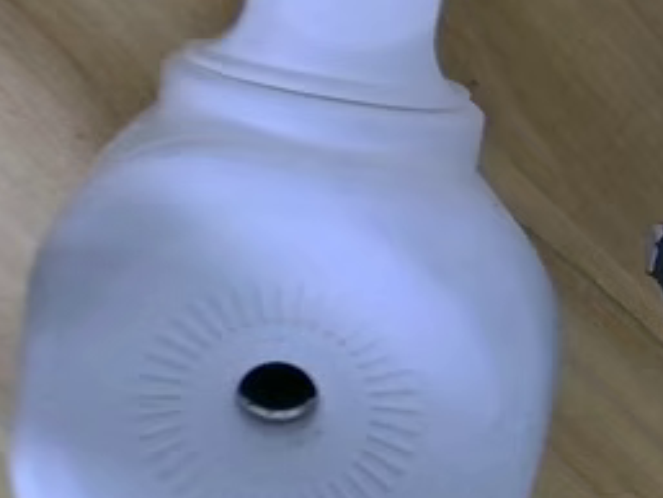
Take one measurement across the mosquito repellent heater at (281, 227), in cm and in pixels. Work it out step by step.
Real span ≈ 4.3 cm
Opposite edges: (74, 201), (537, 259)
Span in the image = sqrt((537 - 74)^2 + (259 - 201)^2) = 467 px
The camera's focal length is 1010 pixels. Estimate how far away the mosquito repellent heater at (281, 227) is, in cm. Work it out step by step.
Depth = focal length * real span / span in the image = 1010 * 4.3 / 467 = 9.3 cm
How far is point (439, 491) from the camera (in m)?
0.09
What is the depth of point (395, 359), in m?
0.09
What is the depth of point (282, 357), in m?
0.09
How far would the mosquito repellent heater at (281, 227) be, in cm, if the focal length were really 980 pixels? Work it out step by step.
Depth = focal length * real span / span in the image = 980 * 4.3 / 467 = 9.0 cm
